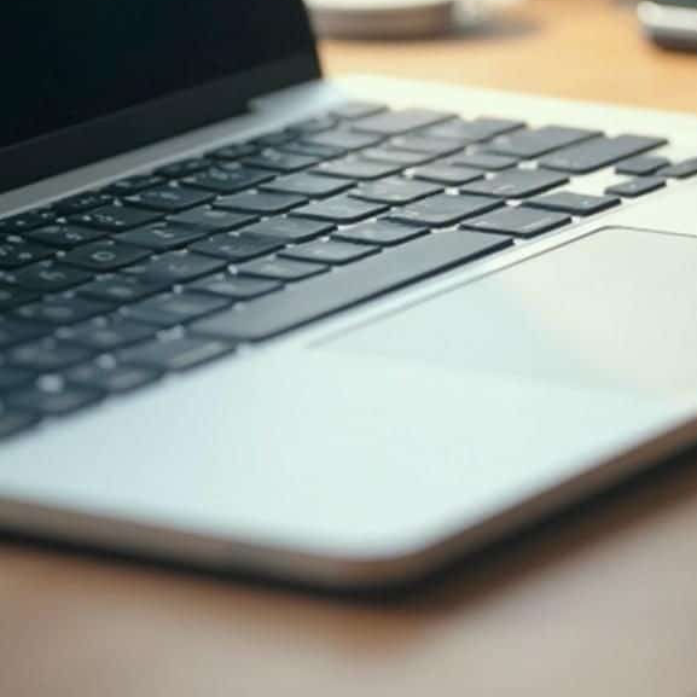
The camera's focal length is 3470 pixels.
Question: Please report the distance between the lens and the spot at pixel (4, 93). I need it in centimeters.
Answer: 83.0 cm.

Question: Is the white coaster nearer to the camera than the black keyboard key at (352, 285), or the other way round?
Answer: The black keyboard key.

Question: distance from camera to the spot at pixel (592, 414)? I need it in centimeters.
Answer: 65.9 cm.

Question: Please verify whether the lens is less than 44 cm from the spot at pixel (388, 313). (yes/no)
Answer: No.

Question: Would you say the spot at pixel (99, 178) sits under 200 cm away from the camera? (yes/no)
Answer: Yes.

